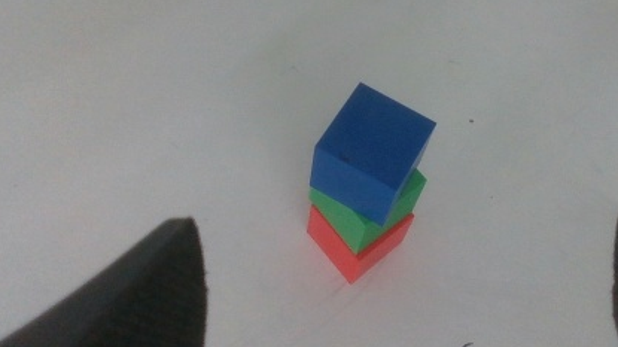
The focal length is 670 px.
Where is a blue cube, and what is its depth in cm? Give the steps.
Pixel: (373, 142)
Edges: (340, 201), (396, 101)
Apparent size = √((396 - 340)² + (201 - 101)²) = 115 px
Actual size ≈ 6.7 cm
Distance from the camera = focal length · actual size / apparent size = 670 · 6.7 / 115 = 39.0 cm
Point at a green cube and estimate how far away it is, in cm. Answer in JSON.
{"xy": [356, 228], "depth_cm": 40.1}
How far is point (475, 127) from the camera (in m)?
0.572
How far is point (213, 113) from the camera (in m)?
0.557
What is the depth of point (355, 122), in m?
0.375
